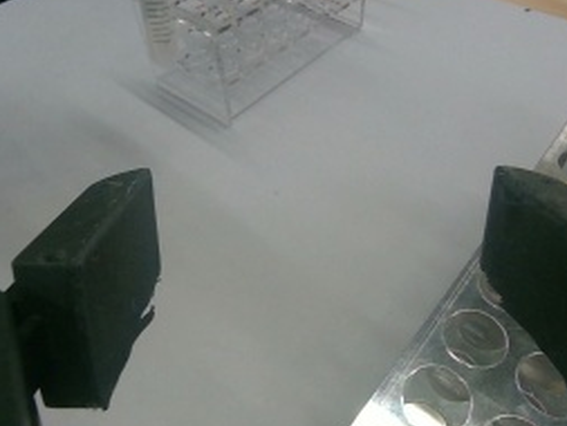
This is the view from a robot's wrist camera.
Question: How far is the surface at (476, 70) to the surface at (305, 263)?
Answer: Approximately 20.8 centimetres.

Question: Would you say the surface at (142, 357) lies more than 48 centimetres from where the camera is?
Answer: No.

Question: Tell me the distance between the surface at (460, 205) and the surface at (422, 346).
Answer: Approximately 14.8 centimetres.

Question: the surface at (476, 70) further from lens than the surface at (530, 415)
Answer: Yes.

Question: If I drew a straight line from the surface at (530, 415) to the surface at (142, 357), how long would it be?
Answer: Approximately 16.6 centimetres.

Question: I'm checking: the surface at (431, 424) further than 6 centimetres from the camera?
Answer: Yes.

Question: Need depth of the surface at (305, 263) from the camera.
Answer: Approximately 25.8 centimetres.

